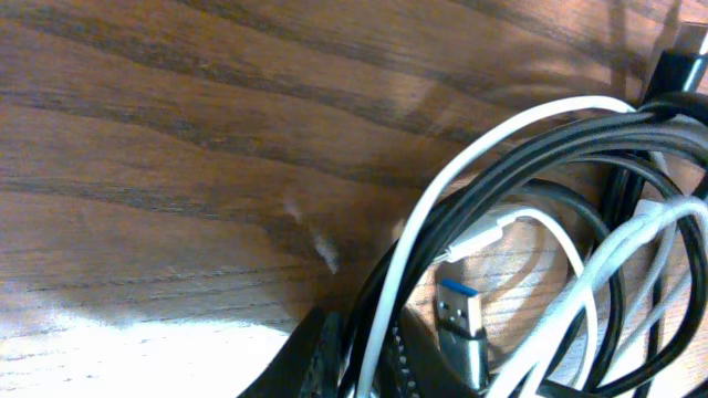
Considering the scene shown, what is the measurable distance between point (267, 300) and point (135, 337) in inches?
1.14

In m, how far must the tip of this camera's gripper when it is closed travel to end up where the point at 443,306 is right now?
0.028

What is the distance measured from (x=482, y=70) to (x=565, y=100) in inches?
1.08

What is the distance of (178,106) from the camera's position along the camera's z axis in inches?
2.46

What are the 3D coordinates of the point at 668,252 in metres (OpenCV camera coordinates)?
(0.131, 0.022, 0.150)

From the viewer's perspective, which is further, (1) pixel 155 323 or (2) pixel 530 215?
(2) pixel 530 215

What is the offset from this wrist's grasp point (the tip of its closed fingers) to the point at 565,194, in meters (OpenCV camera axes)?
(0.062, -0.035, 0.009)

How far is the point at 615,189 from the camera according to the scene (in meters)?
0.112

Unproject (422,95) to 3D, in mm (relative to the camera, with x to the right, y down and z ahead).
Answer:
(14, -23, 79)

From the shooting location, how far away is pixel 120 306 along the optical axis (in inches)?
2.91

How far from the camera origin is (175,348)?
0.083 meters

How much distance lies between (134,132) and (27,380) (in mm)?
58

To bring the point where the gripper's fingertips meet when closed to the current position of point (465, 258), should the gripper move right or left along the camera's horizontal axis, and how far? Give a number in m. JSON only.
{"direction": "right", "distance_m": 0.033}

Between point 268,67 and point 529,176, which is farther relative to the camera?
point 529,176

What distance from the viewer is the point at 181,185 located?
6.8cm

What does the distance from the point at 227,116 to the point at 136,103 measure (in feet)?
0.048

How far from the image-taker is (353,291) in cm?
9.6

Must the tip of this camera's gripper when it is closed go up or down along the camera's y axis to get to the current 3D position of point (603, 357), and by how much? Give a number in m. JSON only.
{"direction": "down", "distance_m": 0.024}

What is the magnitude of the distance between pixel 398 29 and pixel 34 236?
0.253 feet

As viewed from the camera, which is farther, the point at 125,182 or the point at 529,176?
the point at 529,176

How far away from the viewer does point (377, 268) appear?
88 millimetres

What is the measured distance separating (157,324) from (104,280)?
15 millimetres

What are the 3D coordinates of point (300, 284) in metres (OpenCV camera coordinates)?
(-0.014, 0.021, 0.089)

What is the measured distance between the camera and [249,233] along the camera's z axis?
0.078m

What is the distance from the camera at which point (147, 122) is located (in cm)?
6.2
